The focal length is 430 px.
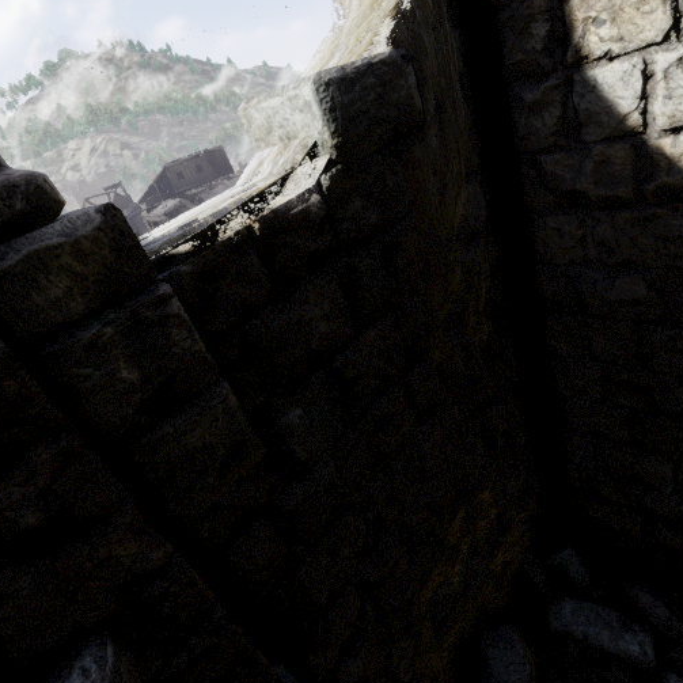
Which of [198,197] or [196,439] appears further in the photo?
[198,197]

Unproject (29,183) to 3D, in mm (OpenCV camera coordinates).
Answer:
(-1022, -523, 1420)

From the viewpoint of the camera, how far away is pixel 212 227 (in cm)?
194

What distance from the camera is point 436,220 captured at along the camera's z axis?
289 centimetres

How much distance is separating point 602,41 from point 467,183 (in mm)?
1103

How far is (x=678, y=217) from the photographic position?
2.77m

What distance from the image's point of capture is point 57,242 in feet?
4.48

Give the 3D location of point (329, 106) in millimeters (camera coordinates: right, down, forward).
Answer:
(-59, -1183, 2114)

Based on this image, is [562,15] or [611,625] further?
[611,625]

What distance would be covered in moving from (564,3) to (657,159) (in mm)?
1123

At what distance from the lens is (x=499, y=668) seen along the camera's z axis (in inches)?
157

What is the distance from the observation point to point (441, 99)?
2768mm

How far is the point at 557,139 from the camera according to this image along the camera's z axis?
2969mm

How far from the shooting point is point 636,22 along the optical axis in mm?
2347

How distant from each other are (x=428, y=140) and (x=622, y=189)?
140 centimetres

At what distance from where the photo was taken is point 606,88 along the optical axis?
262 centimetres

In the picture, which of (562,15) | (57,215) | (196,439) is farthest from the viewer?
(562,15)

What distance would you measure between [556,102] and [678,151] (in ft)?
2.66

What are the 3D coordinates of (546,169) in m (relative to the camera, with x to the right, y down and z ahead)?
(1.53, -1.30, 3.14)

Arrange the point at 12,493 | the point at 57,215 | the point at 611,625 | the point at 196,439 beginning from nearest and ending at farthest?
the point at 12,493, the point at 57,215, the point at 196,439, the point at 611,625

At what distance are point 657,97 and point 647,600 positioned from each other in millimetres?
4755

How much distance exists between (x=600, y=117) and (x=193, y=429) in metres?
3.07
